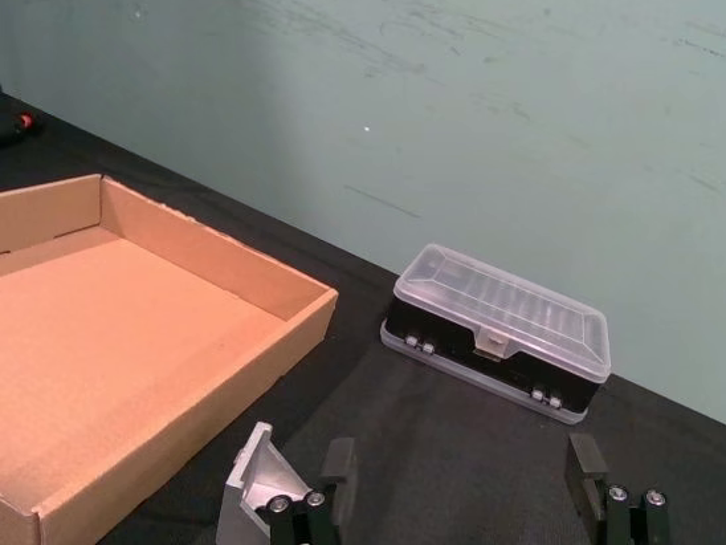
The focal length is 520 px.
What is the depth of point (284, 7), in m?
0.693
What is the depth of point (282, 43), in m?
0.711
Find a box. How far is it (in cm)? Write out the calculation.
Pixel: (469, 318)
Edge pixels: (395, 287), (606, 377)
Apparent size = sqrt((606 - 395)^2 + (377 - 287)^2) = 229 px
Real size ≈ 15.0 cm
Distance = focal length * real size / apparent size = 520 * 15.0 / 229 = 34.1 cm
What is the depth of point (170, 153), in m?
0.842
